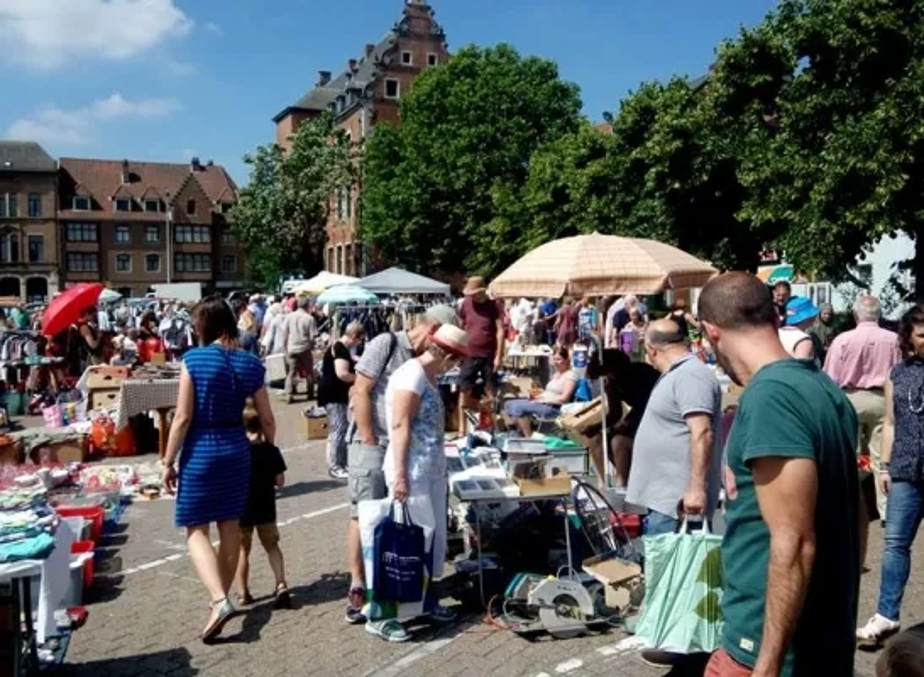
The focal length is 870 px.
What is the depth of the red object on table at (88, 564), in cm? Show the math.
Opposite edges: (83, 539), (84, 589)
True size ≈ 35.1 cm
Size in the image = √((84 − 83)² + (589 − 539)²) = 50 px
Depth = focal length × true size / size in the image = 870 × 35.1 / 50 = 610.7 cm
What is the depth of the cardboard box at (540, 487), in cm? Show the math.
Opposite edges: (519, 490), (571, 483)
True size ≈ 32.7 cm
Size in the image = √((571 − 519)² + (490 − 483)²) = 52 px
Depth = focal length × true size / size in the image = 870 × 32.7 / 52 = 547.1 cm
